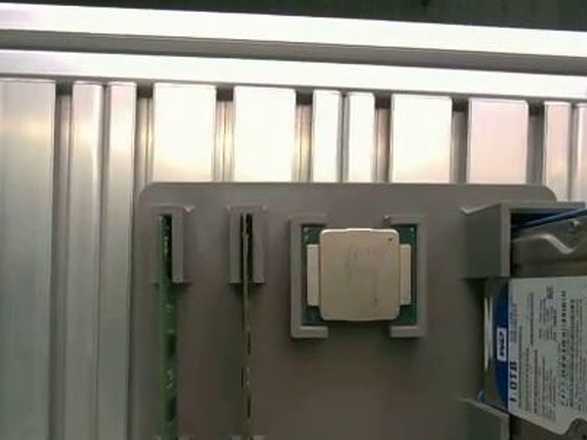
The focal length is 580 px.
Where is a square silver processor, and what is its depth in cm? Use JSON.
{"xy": [360, 260], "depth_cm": 26.8}
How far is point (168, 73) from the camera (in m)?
0.28
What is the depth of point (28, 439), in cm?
28.5
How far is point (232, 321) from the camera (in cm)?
28.0
